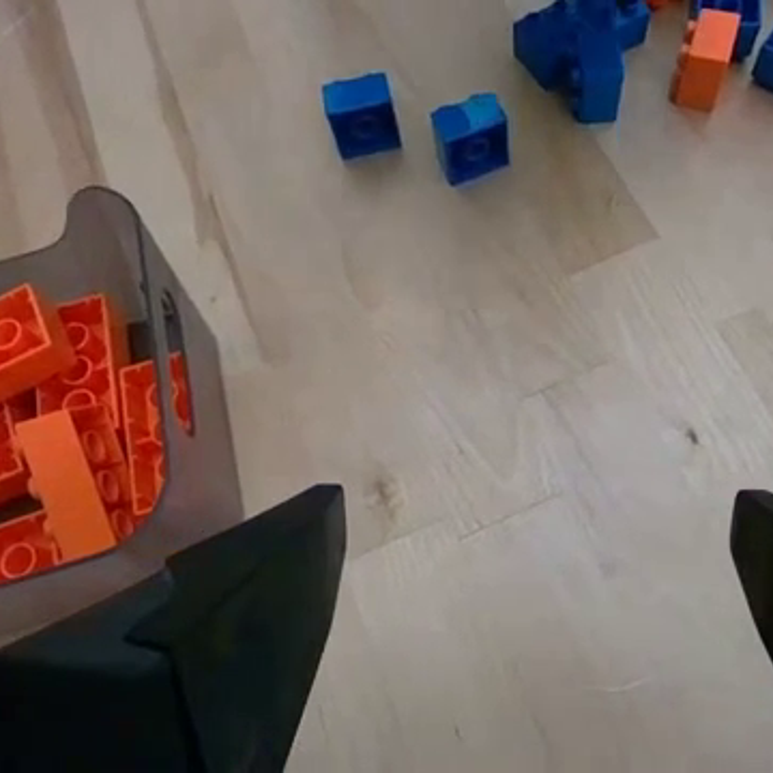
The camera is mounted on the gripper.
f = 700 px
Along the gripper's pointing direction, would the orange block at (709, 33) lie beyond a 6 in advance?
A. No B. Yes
B

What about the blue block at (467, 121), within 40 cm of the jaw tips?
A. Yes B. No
A

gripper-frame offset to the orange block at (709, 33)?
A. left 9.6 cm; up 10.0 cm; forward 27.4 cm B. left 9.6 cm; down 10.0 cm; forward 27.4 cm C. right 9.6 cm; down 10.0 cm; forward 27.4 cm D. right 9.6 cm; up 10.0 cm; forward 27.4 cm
D

